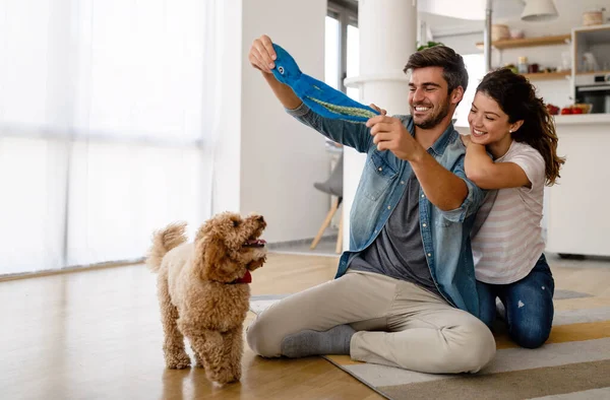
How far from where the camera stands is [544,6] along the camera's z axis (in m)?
4.69

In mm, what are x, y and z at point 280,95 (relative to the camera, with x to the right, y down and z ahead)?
(-73, -305, 1807)

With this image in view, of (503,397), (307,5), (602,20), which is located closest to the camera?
(503,397)

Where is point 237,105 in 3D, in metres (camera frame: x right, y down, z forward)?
(-0.50, -0.70, 4.56)

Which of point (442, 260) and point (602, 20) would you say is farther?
point (602, 20)

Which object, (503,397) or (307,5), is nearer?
(503,397)

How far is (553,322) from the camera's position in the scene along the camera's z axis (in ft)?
7.72

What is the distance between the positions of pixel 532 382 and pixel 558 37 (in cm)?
628

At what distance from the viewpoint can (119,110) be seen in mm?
3760

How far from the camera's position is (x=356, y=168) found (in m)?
3.79

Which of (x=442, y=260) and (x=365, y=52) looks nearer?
(x=442, y=260)

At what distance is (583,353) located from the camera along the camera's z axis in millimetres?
1892

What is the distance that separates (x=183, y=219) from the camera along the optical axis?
4191 millimetres

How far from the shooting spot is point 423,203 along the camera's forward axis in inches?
69.4

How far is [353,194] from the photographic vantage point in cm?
385

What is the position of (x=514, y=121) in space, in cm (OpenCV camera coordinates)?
(65, -24, 191)

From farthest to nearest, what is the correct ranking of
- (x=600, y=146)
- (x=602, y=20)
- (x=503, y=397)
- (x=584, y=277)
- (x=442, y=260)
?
1. (x=602, y=20)
2. (x=600, y=146)
3. (x=584, y=277)
4. (x=442, y=260)
5. (x=503, y=397)

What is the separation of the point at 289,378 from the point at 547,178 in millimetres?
1050

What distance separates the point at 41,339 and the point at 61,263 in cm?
159

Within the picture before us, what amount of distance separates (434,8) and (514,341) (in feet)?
10.2

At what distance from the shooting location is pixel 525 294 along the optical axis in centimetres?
197

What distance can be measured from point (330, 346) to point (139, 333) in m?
0.70

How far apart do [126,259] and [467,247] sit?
8.46 ft
